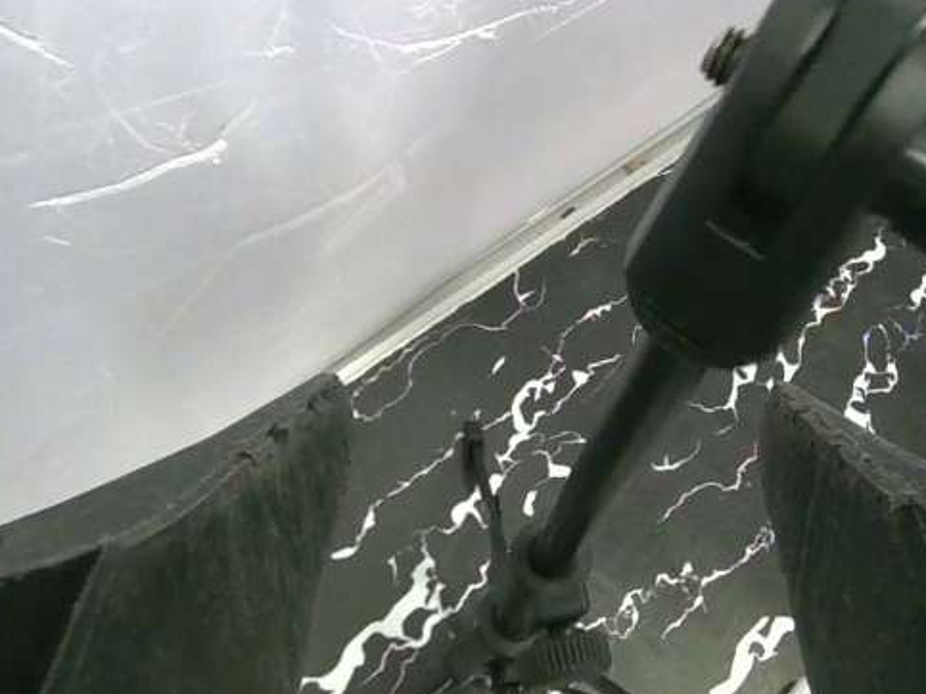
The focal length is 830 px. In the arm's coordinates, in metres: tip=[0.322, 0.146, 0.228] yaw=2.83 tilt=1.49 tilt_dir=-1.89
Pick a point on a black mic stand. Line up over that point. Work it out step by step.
Black mic stand: at (827, 148)
Going straight down, the gripper lands at: (467, 656)
Error right in the picture ~ 0.011 m
Error up in the picture ~ -0.020 m, ignoring height (the point only appears above the landing spot because of the viewpoint)
Picture right, in the arm's axes = (cos(yaw), sin(yaw)) = (cos(2.83), sin(2.83)) = (-0.952, 0.307)
Picture up, in the arm's axes = (-sin(yaw), cos(yaw)) = (-0.307, -0.952)
Move = error right * picture right + error up * picture up = 0.011 * (-0.952, 0.307) + (-0.020) * (-0.307, -0.952) = (-0.004, 0.022) m
New position = tip + move = (0.322, 0.146) + (-0.004, 0.022) = (0.318, 0.168) m
Distance to move = sqrt((-0.004)**2 + 0.022**2) = 0.022 m
Lined up before moving (within 0.02 m)? 0.022 >= 0.02, so no
